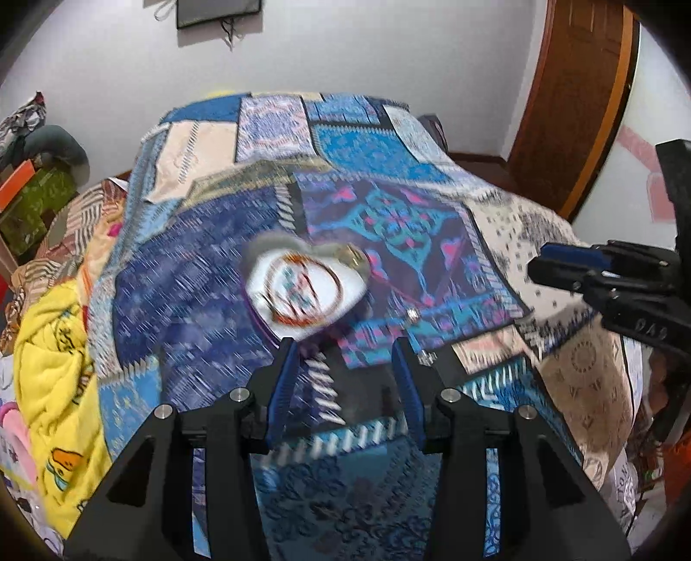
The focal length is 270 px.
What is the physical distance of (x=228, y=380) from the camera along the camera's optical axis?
16.0 centimetres

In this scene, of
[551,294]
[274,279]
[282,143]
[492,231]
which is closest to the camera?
[274,279]

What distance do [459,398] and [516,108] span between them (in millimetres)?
2384

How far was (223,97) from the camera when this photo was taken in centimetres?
55.0

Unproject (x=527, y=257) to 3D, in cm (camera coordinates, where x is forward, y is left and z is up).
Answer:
(26.3, -21.6, 2.5)

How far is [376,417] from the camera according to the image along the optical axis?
0.510 feet

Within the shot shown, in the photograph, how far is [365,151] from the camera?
1.770 ft

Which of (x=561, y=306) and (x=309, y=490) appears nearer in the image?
(x=309, y=490)

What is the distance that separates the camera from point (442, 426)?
66 mm

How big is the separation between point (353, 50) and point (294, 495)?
62.71 inches

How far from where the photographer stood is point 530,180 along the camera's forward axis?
1604 mm

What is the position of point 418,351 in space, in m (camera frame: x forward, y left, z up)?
(0.195, -0.056, -0.057)

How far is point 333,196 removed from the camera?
275 mm

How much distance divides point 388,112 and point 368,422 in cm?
76.2

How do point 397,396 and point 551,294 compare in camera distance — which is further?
point 551,294

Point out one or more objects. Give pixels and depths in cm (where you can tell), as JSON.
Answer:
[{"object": "yellow blanket", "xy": [47, 345]}, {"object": "purple heart-shaped box", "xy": [302, 289], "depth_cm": 19.3}, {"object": "patchwork bedspread", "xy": [207, 268], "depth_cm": 20.8}, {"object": "wooden door", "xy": [574, 99]}]

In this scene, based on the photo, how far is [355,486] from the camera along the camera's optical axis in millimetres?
121

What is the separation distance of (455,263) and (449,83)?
168.3cm
